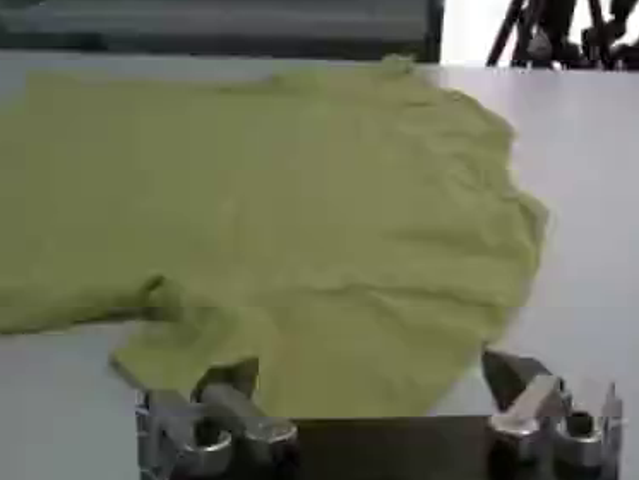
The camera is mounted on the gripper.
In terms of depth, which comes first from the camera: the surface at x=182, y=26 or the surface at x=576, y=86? surface at x=576, y=86
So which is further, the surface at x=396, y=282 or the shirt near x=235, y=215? shirt near x=235, y=215
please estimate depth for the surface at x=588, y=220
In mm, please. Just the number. 394
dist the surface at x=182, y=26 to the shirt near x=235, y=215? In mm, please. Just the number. 922
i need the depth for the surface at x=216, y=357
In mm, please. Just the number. 294
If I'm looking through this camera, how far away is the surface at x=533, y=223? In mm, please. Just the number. 391
